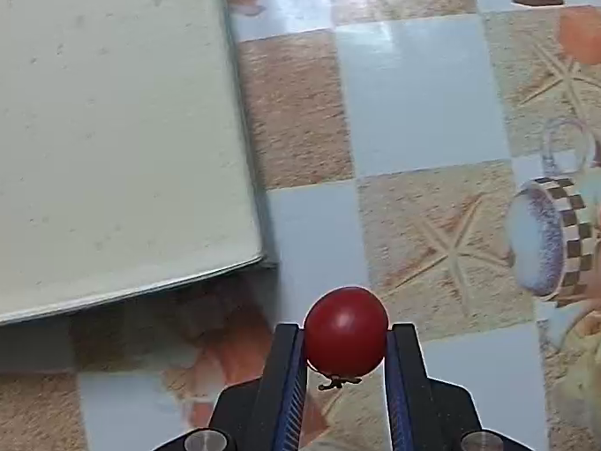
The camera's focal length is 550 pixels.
Determine whether the red cherry tomato at (348,324) is narrower than 0.03 metres. (Y/N)
Answer:
Y.
Depth-wise, the red cherry tomato at (348,324) or the white tray: which comes first?
Answer:
The red cherry tomato.
